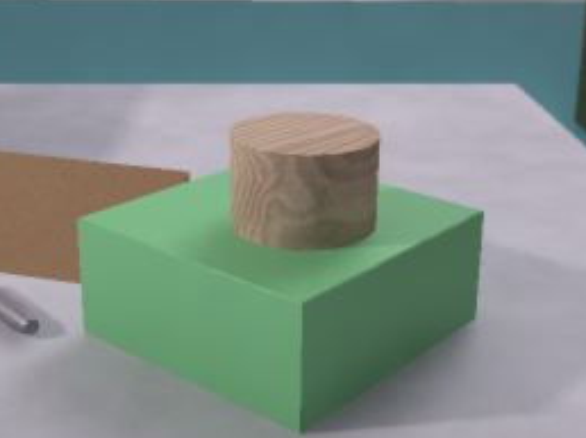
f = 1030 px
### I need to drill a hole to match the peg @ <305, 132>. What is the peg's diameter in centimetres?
4.0

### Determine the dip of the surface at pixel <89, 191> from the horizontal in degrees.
28

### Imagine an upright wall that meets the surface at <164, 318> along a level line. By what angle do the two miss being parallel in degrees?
0

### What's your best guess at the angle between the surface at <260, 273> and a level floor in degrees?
1

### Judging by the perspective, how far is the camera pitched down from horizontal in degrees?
21

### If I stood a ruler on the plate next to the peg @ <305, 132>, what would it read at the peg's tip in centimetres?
2.5

